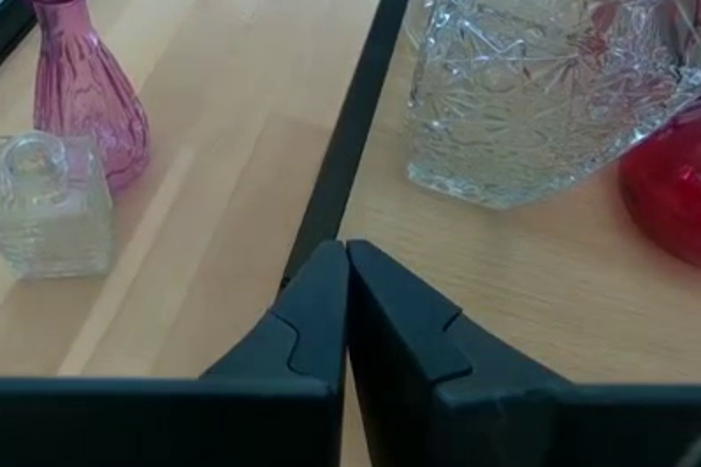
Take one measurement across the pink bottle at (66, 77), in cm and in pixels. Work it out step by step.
Actual size ≈ 4.7 cm
Edge pixels: (33, 90), (115, 59)
Size in the image = √((115 − 33)² + (90 − 59)²) = 88 px
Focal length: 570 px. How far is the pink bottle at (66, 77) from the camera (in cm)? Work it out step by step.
Distance from the camera = focal length × actual size / size in the image = 570 × 4.7 / 88 = 30.4 cm
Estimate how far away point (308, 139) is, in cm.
40.7
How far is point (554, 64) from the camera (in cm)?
14.6
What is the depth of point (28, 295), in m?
0.32
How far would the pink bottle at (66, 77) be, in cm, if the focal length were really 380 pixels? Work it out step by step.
Distance from the camera = focal length × actual size / size in the image = 380 × 4.7 / 88 = 20.3 cm
